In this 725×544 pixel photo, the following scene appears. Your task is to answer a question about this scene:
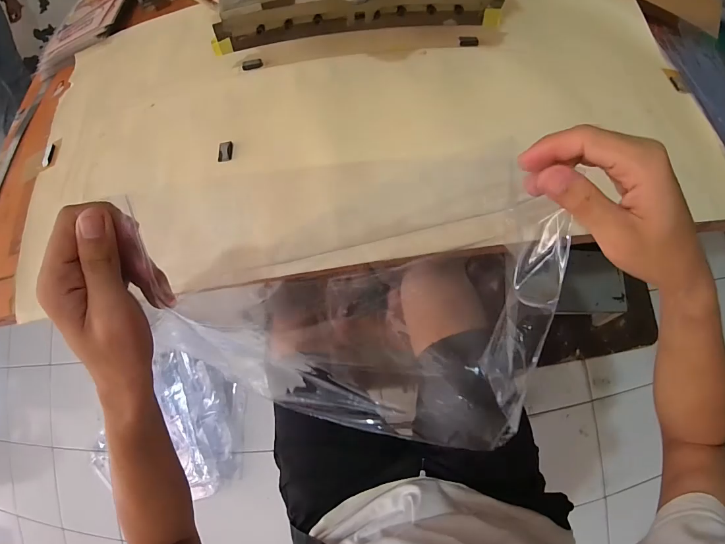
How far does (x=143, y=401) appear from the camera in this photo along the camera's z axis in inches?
8.79

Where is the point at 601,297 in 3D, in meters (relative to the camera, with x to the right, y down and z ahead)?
(0.688, 0.067, 1.037)

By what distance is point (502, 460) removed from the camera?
0.47 m

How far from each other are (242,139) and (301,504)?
1.544ft

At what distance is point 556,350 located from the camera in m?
1.04

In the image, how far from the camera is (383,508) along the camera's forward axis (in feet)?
1.46

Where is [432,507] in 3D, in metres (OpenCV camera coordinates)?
(0.077, 0.271, 0.410)

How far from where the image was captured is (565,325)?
106.3 cm

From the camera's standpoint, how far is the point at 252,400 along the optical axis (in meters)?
1.20

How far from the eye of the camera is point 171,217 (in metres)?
0.37

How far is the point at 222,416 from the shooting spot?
109.6 centimetres

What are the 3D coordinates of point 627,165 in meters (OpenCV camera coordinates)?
(0.138, -0.058, 0.178)

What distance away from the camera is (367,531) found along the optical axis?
423 millimetres
